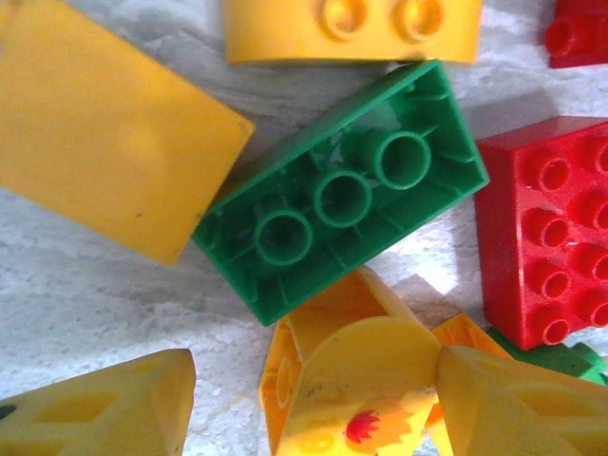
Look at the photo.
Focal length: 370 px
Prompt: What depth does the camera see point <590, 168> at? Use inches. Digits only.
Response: 3.8

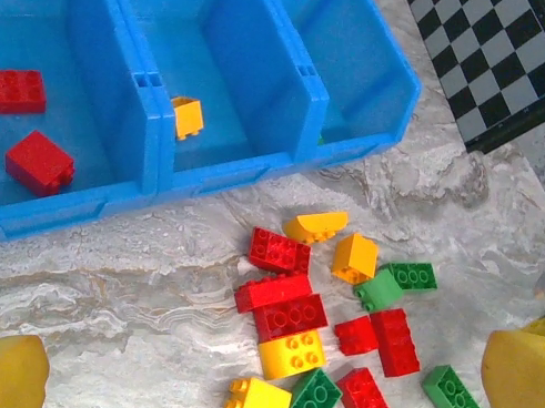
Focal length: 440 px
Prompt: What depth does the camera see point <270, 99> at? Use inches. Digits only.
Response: 17.1

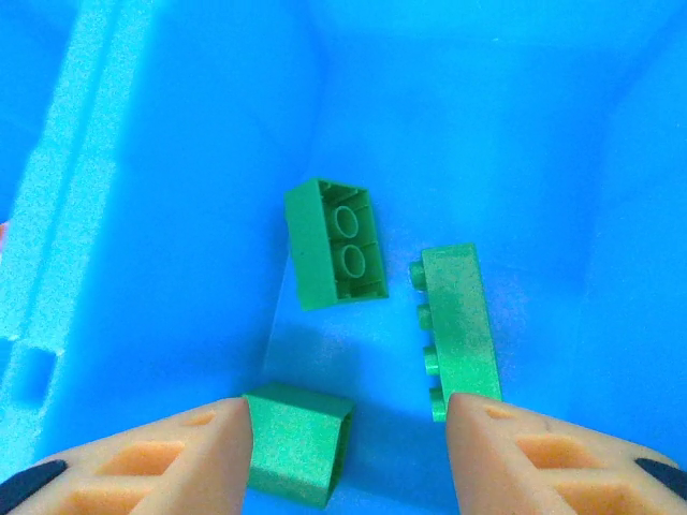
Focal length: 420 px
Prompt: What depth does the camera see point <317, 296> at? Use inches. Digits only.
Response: 6.2

